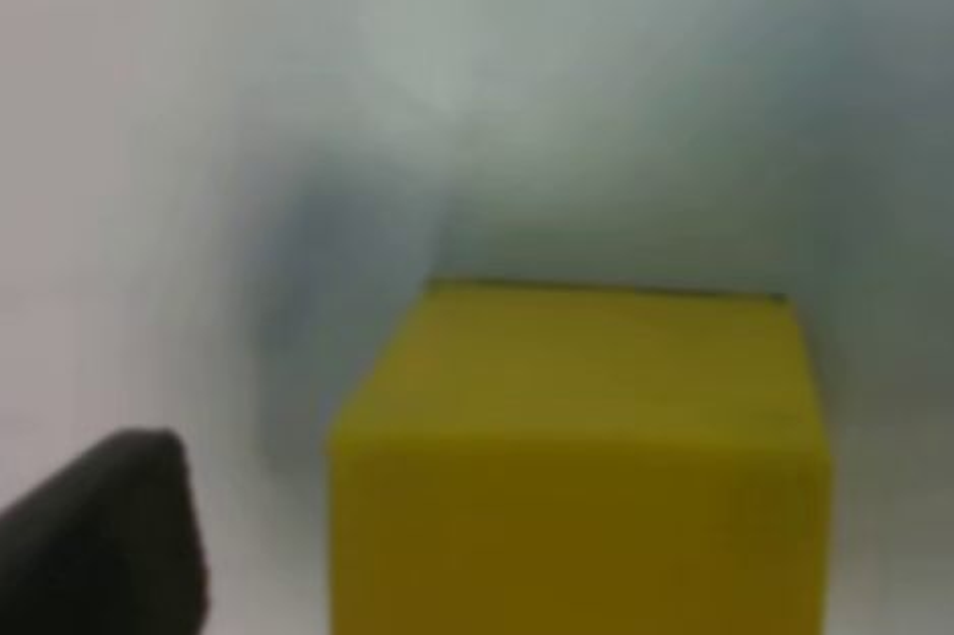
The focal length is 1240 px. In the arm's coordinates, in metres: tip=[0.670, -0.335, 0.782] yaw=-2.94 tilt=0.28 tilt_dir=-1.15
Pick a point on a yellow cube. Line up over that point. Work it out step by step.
Yellow cube: at (578, 456)
Going straight down, the gripper lands at: (664, 473)
Offset right in the picture: about -0.007 m
Offset up in the picture: about 0.013 m
Picture right, in the arm's axes = (cos(yaw), sin(yaw)) = (cos(-2.94), sin(-2.94)) = (-0.980, -0.200)
Picture up, in the arm's axes = (-sin(yaw), cos(yaw)) = (0.200, -0.980)
Move = offset right * picture right + offset up * picture up = -0.007 * (-0.980, -0.200) + 0.013 * (0.200, -0.980) = (0.009, -0.011) m
Target = tip + move = (0.670, -0.335) + (0.009, -0.011) = (0.679, -0.346) m
Length of the move = sqrt(0.009^2 + (-0.011)^2) = 0.014 m
Lined up before the move (within 0.02 m)? 0.014 < 0.02, so yes
